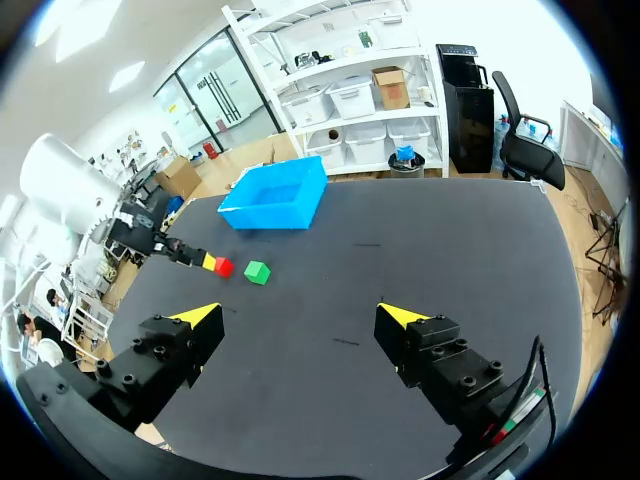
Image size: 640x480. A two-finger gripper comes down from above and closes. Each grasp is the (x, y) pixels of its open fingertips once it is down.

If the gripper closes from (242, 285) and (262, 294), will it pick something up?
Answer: No

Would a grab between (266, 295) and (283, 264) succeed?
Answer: No

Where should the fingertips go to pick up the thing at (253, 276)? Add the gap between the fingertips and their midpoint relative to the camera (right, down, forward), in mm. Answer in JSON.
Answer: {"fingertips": [[251, 291], [267, 261]], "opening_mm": 65, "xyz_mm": [-89, 76, 374]}

